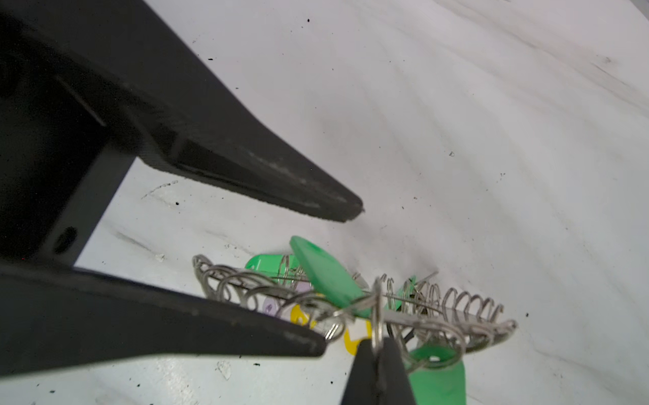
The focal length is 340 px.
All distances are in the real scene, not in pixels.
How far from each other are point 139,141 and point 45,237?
31 mm

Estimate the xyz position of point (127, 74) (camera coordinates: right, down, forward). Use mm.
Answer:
(-38, -24, 71)

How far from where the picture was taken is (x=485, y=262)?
0.912ft

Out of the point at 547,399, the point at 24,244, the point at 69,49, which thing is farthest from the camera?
the point at 547,399

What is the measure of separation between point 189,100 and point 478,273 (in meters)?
0.267

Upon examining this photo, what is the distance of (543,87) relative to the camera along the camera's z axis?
0.992 feet

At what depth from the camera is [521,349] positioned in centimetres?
26.5

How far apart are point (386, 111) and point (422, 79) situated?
0.159 ft

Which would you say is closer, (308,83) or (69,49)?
(69,49)

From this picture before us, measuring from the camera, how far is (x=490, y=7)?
322mm

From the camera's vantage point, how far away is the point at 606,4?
0.315 m

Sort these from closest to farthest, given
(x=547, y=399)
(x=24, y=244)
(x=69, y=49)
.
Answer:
(x=69, y=49) < (x=24, y=244) < (x=547, y=399)

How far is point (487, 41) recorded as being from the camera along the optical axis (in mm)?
315

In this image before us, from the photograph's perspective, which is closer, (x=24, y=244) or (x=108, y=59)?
(x=108, y=59)

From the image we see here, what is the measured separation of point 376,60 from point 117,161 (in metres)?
0.260

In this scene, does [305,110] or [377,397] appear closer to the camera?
[377,397]

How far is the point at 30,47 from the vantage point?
7.2 cm

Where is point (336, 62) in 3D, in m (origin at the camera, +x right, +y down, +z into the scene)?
(0.012, -0.127, 0.319)

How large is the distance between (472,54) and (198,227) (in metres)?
0.294

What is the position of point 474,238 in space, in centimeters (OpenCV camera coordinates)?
(13.0, 2.9, 28.2)

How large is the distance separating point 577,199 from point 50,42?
354 mm

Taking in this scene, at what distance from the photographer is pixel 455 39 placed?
1.040 feet

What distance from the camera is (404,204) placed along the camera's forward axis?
29.1 centimetres
